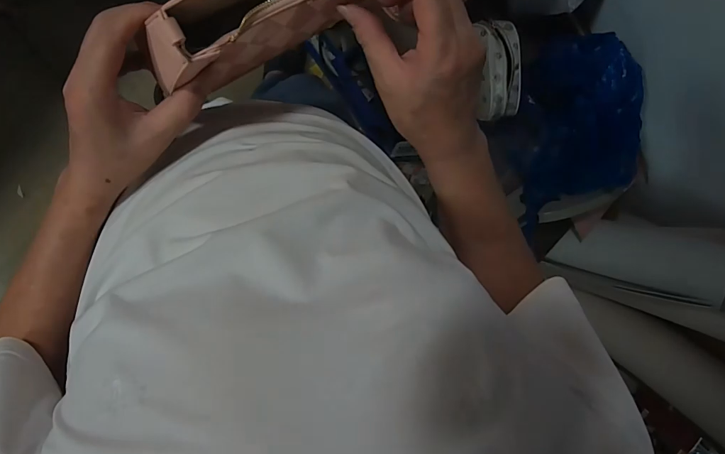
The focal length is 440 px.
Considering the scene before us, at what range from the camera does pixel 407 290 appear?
0.22m

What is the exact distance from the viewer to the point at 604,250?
1201 mm

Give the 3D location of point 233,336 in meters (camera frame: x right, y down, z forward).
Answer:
(-0.055, 0.048, 0.179)

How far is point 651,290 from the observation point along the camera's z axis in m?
1.18

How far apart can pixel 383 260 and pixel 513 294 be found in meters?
0.18

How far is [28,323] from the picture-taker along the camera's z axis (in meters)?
0.25

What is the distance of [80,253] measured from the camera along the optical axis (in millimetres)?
270

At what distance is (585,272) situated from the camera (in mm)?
1228

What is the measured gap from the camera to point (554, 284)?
33.0 centimetres

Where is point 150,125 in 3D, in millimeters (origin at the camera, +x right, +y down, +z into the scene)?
(-132, -64, 245)

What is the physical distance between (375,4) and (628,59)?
0.78 meters

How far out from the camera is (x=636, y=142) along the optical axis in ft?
2.83

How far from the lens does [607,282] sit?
1.21m

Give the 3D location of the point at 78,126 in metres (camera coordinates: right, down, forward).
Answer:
(-0.176, -0.063, 0.225)
